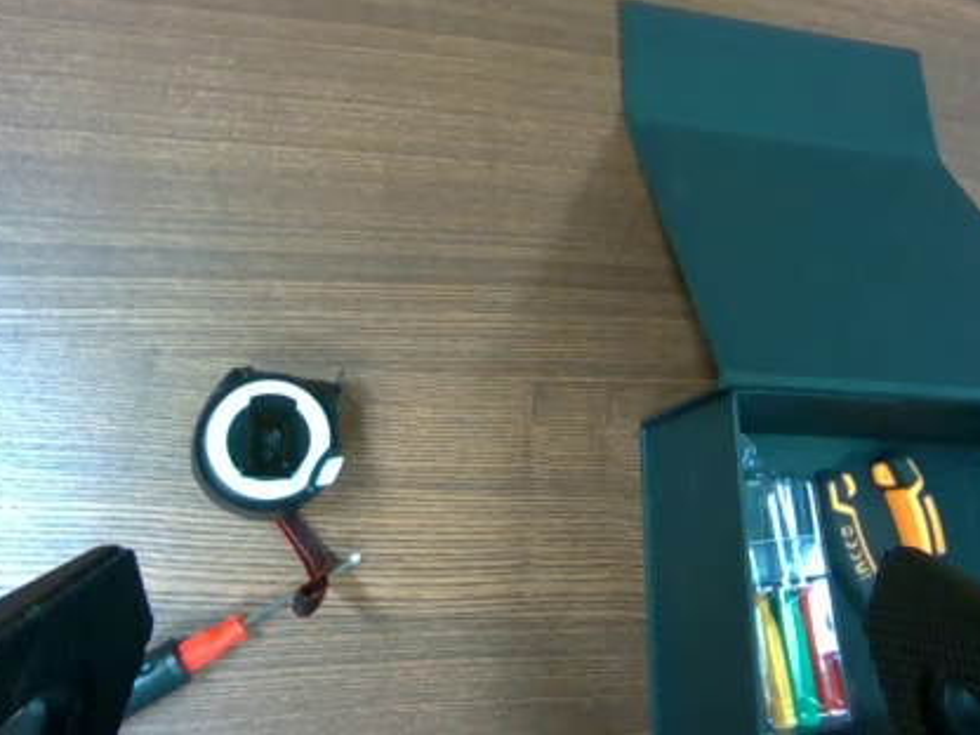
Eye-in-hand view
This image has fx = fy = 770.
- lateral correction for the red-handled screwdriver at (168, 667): Left
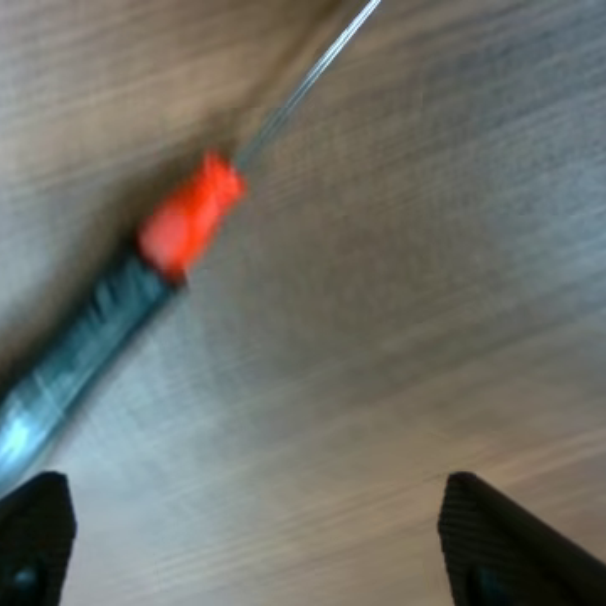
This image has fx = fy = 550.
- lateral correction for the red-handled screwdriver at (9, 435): Left
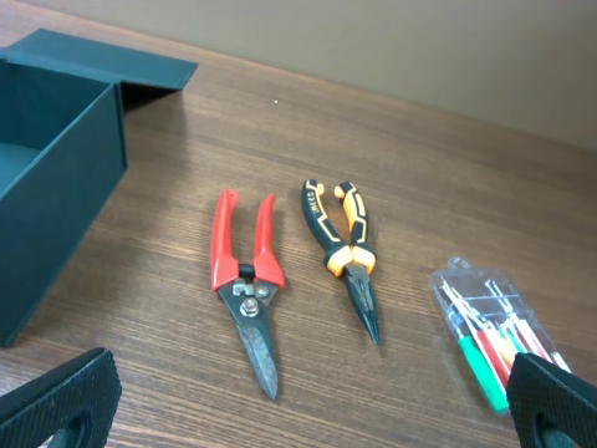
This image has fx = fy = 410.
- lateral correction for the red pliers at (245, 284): Left
